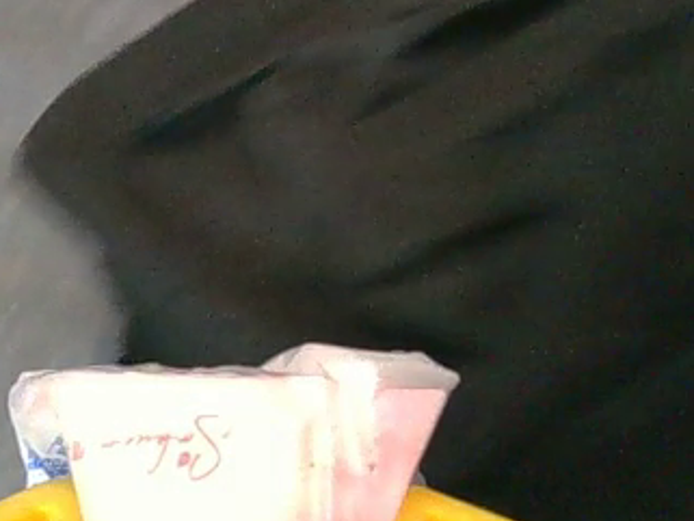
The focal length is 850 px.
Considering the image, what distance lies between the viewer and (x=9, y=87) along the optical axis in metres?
0.439

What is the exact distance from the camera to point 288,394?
0.080 m

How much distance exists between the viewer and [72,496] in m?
0.084

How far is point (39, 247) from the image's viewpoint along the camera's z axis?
375 mm

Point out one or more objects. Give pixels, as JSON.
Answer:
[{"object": "student bag", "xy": [561, 130]}]

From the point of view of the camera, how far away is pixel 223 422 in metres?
0.078

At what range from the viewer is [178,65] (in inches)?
12.35

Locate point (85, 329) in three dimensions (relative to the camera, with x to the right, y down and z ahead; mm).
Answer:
(-111, 29, 351)

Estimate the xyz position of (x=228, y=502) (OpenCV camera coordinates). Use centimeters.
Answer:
(-1.1, 2.2, 7.7)

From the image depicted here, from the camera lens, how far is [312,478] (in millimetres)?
79

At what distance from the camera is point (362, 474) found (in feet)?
0.265
